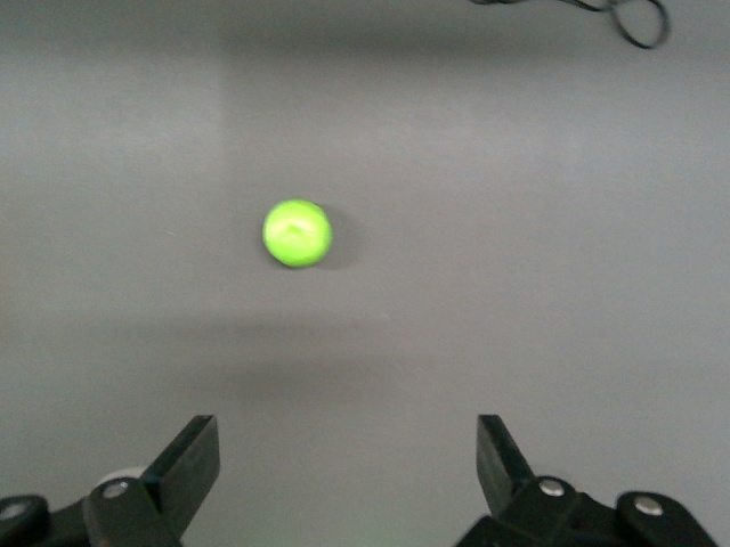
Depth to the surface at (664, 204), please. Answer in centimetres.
55 cm

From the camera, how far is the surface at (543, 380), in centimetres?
59 cm

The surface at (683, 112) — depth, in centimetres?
53 cm

